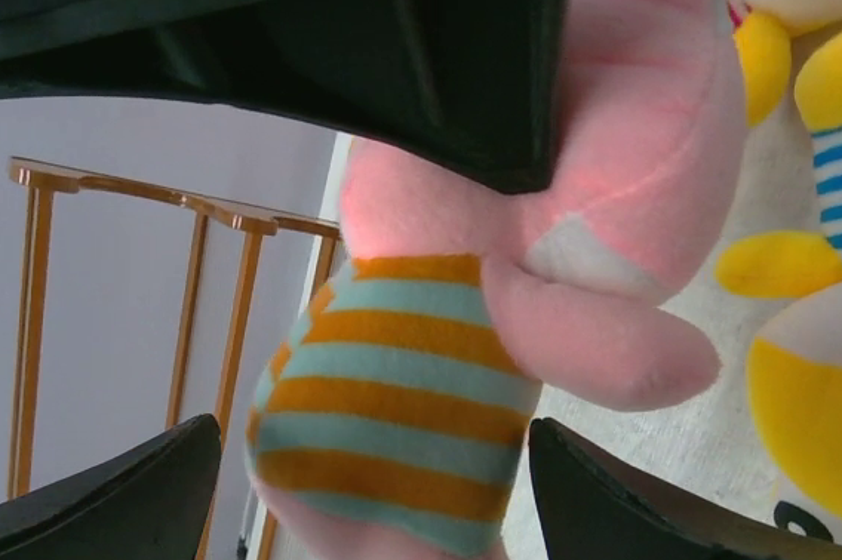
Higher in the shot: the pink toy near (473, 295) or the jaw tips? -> The pink toy near (473, 295) is higher in the shot.
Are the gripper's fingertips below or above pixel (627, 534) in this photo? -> The gripper's fingertips appear above pixel (627, 534) in the photo.
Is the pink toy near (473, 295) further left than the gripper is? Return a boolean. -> False
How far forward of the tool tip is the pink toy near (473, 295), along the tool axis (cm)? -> Looks like 2.0 cm.
